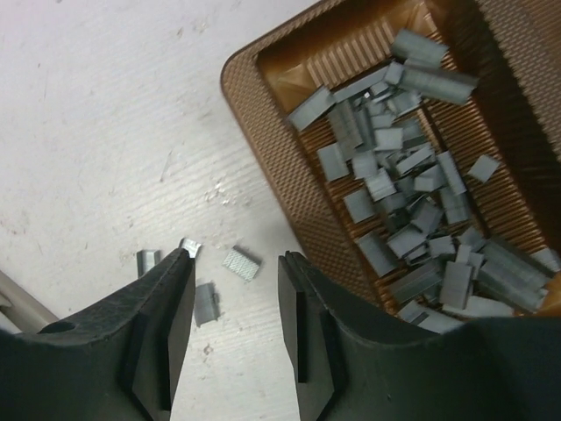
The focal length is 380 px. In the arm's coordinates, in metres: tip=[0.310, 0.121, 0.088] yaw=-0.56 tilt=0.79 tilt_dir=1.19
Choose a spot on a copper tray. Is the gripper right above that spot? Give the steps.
Copper tray: at (520, 122)
Going straight down, the gripper lands at: (262, 226)
Error right in the image ≈ 0.125 m
Error up in the image ≈ 0.057 m
Image right, in the arm's axes = (cos(yaw), sin(yaw)) = (cos(-0.56), sin(-0.56)) = (0.847, -0.531)
Image up, in the arm's axes = (-sin(yaw), cos(yaw)) = (0.531, 0.847)
Move = error right × image right + error up × image up = 0.125 × (0.847, -0.531) + 0.057 × (0.531, 0.847) = (0.136, -0.018) m
Goal = tip + move = (0.310, 0.121) + (0.136, -0.018) = (0.446, 0.103) m
Length of the move = √(0.136² + (-0.018)²) = 0.137 m
Lined up (within 0.02 m)? 0.137 ≥ 0.02, so no
